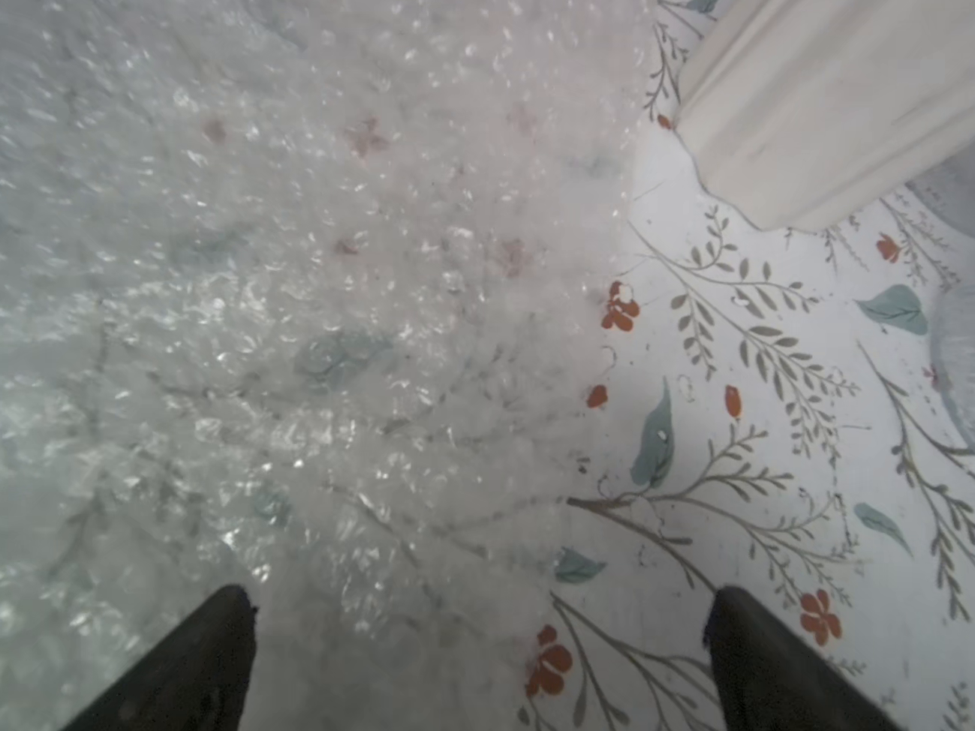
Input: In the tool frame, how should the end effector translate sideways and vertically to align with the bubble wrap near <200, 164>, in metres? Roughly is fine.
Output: Left: 0.08 metres; up: 0.06 metres
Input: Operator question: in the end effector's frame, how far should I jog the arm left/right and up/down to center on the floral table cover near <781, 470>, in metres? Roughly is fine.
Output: Right: 0.09 metres; down: 0.02 metres
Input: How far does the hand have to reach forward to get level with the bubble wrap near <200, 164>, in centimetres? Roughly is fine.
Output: Roughly 8 centimetres
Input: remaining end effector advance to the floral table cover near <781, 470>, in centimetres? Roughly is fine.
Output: Roughly 6 centimetres
